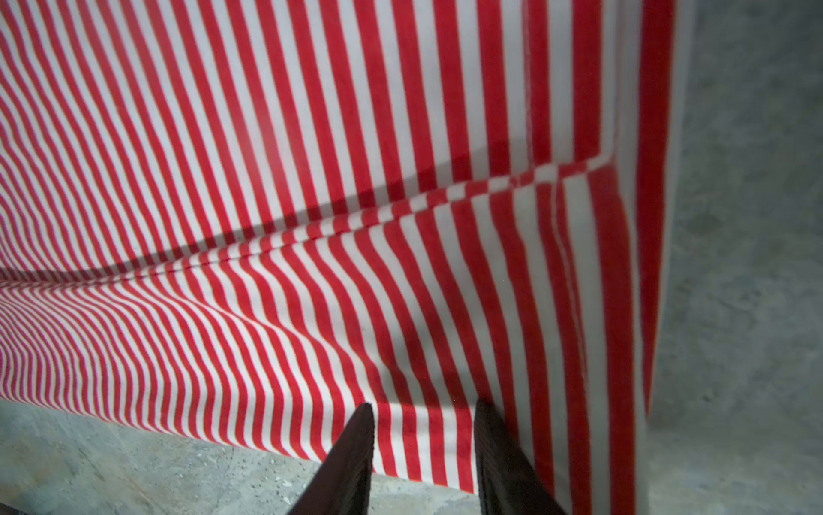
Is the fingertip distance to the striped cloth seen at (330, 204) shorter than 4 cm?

no

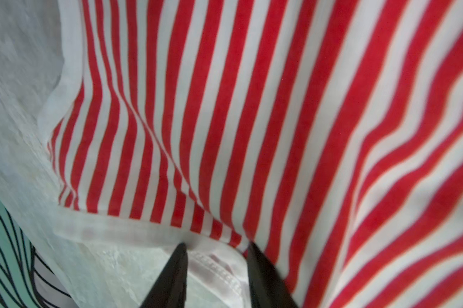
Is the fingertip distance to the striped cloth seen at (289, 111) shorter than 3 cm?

no

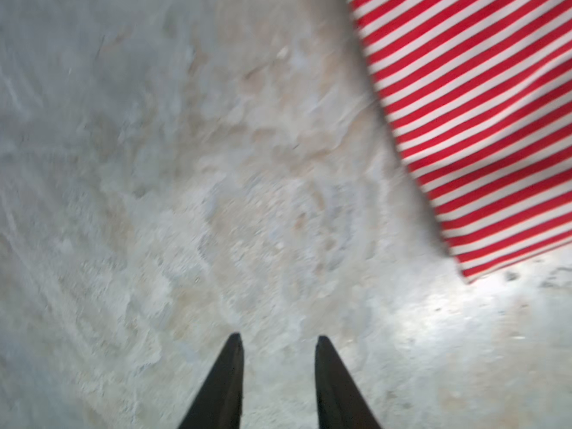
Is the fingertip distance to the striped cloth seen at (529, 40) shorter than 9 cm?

no

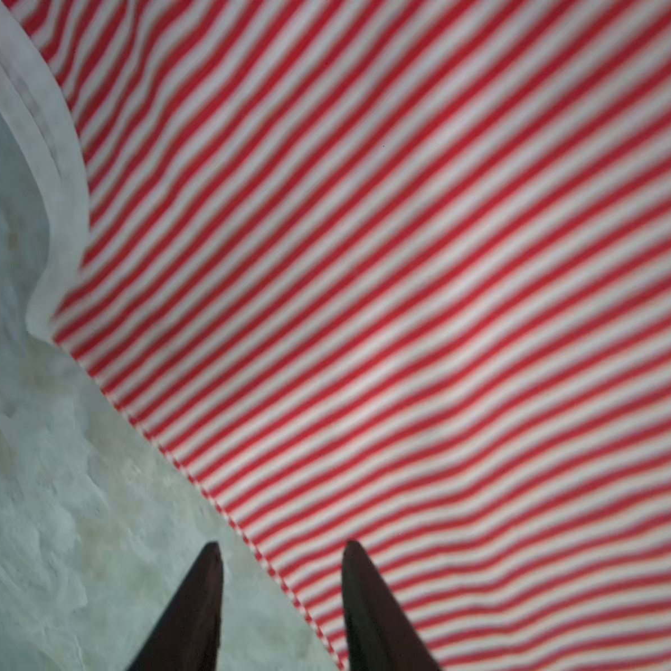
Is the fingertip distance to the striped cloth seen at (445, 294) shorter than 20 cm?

yes

